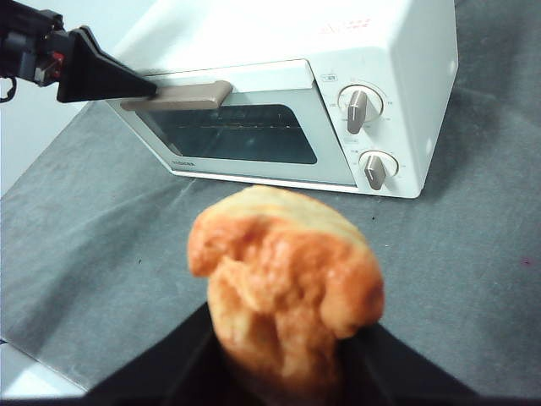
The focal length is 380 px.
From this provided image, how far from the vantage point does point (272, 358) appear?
8.0cm

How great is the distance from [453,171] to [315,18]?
8.70 inches

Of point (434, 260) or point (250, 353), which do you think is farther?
point (434, 260)

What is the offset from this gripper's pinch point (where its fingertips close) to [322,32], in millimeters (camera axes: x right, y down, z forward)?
(34, -161, 173)

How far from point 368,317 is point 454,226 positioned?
1.096 ft

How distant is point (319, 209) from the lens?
0.326 ft

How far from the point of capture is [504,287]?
326mm

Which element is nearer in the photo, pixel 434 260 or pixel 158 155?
pixel 434 260

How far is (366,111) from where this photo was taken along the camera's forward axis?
0.309 m

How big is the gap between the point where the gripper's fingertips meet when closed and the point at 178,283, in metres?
0.375

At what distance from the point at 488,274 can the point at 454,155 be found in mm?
146

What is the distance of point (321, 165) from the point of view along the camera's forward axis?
0.408 meters

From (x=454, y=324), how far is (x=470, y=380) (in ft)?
0.146

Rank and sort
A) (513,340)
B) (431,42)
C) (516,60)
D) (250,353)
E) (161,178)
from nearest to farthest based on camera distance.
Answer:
(250,353) < (513,340) < (431,42) < (516,60) < (161,178)

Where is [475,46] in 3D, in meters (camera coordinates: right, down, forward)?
(0.267, -0.209, 0.516)

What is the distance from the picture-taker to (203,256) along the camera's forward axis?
0.278ft

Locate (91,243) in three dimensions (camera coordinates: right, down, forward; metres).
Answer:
(-0.285, 0.064, 0.589)

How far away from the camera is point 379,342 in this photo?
0.083 metres

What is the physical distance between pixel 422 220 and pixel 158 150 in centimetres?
35.8

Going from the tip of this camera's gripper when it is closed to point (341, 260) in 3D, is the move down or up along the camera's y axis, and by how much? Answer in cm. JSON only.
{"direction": "up", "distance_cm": 1.7}

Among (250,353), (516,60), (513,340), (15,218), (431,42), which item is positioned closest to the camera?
(250,353)

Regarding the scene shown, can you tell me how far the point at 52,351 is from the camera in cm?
48.4

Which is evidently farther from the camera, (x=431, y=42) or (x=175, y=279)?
(x=175, y=279)

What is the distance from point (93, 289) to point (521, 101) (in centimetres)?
58.4

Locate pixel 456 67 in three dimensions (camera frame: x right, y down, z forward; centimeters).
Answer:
(21.2, -15.9, 45.2)

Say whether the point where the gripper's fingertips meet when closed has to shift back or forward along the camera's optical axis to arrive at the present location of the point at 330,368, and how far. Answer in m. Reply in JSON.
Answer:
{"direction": "back", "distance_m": 0.040}

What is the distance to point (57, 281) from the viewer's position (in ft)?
1.854
